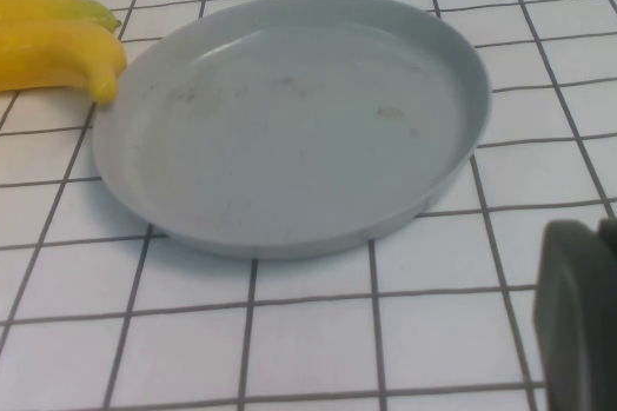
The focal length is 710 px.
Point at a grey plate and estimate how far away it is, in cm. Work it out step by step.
Pixel: (293, 125)
Opposite edges: (96, 154), (490, 98)
Apparent span = √((490 − 96)² + (154 − 98)²) = 398 px
Real span ≈ 18.6 cm
Distance from the camera = focal length × real span / apparent span = 710 × 18.6 / 398 = 33.2 cm
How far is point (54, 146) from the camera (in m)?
0.37
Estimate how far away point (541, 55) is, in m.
0.38
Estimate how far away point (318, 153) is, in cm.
33.9
